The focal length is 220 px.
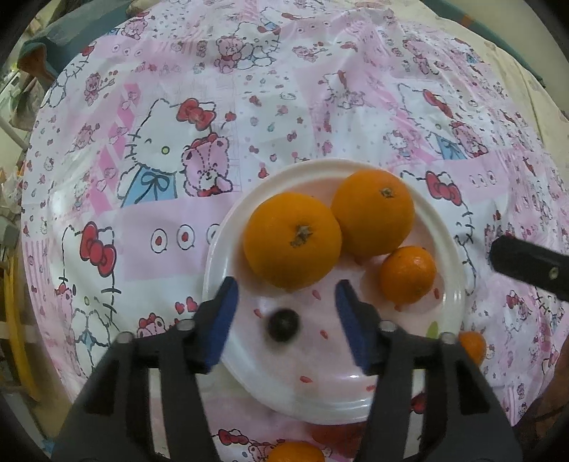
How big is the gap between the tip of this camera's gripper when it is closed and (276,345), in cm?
4.8

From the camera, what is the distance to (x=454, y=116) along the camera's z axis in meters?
0.217

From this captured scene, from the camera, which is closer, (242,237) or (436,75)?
(242,237)

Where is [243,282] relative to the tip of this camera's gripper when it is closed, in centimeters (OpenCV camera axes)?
(-2.9, 0.2, 1.5)

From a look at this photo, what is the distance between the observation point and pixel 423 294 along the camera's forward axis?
131 millimetres

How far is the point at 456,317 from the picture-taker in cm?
12.4

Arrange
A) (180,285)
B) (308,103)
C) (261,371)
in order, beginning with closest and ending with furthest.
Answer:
(261,371)
(180,285)
(308,103)

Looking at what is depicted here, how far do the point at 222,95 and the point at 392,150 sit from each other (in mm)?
188

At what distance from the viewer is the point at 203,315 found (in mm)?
85

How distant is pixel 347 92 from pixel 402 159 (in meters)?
0.104

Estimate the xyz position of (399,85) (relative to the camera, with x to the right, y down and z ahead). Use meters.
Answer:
(0.165, -0.208, 0.238)

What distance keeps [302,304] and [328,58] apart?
11.58 inches

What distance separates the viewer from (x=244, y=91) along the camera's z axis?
0.200m

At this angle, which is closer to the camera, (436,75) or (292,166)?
(292,166)

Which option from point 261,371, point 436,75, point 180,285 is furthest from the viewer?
point 436,75

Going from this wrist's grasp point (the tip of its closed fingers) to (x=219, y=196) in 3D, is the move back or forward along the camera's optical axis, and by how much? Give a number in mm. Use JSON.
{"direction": "forward", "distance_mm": 35}

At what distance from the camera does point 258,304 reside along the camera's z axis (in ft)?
0.482

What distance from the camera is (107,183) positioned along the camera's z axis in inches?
5.78

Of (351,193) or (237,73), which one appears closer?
(351,193)

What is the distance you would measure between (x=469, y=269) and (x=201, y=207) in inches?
9.85

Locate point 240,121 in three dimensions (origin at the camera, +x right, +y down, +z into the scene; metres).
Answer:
(-0.043, -0.100, 0.186)

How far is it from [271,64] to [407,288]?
0.287 meters

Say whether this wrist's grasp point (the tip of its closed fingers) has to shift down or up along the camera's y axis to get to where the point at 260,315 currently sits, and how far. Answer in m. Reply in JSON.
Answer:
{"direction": "down", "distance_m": 0.026}

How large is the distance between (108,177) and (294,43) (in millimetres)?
307

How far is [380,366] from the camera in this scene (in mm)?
57

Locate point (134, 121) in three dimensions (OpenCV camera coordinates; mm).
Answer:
(-166, -117, 177)

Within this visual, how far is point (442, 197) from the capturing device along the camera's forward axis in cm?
17.8
